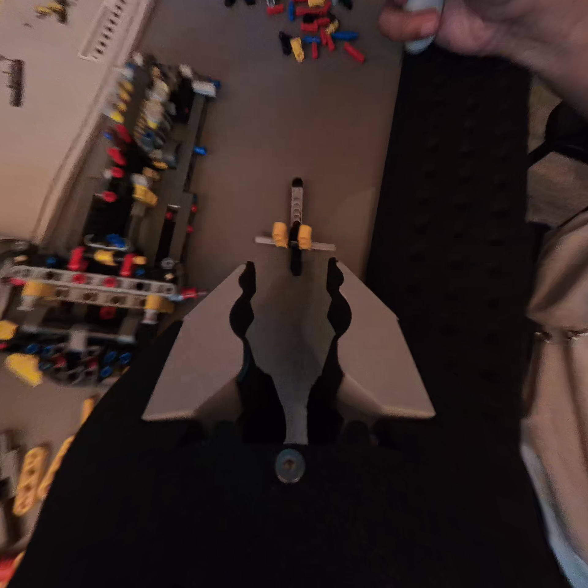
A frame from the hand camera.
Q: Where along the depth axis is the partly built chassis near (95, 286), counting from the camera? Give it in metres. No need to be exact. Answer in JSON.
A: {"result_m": 0.14}
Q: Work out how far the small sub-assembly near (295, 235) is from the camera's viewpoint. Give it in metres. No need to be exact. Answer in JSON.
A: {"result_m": 0.17}
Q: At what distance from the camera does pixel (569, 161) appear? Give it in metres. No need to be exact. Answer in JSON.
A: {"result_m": 1.13}
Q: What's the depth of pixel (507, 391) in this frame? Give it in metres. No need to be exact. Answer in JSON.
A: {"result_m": 0.14}
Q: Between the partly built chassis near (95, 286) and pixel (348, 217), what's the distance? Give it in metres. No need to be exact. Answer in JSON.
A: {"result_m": 0.17}
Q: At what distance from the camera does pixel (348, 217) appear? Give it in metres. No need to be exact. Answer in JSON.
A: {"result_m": 0.19}
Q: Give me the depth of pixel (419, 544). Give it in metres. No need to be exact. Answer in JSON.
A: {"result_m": 0.04}
